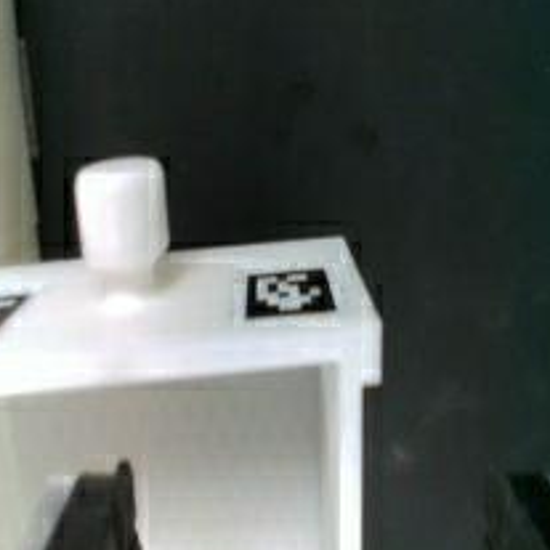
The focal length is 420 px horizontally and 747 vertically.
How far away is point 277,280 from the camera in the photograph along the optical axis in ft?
0.347

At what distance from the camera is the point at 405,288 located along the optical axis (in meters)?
0.178

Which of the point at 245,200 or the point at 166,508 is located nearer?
the point at 166,508

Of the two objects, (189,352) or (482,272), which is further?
(482,272)

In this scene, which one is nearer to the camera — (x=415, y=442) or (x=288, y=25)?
(x=288, y=25)

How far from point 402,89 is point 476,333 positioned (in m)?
0.070

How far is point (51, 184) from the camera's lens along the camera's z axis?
0.168 m

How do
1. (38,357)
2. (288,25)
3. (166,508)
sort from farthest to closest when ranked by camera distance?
(288,25)
(166,508)
(38,357)

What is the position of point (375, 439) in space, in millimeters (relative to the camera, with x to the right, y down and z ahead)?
(46, 42, 190)

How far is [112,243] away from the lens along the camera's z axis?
94 millimetres

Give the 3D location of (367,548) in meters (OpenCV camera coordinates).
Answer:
(0.044, 0.074, 0.200)

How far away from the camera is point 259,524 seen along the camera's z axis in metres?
0.138

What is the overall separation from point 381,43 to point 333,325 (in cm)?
9.8

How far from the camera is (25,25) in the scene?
0.519 ft

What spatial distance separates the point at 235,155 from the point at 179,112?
0.076 ft

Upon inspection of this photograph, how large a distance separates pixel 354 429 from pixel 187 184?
10.5 centimetres

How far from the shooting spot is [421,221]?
0.173 meters

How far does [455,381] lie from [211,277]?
0.126 meters

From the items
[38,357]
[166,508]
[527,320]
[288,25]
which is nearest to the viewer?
[38,357]

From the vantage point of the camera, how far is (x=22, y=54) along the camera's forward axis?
15.9 cm

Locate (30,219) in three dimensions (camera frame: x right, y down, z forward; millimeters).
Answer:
(-95, -12, 165)

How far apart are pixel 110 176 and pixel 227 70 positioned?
7.9 cm

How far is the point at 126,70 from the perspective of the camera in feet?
0.530
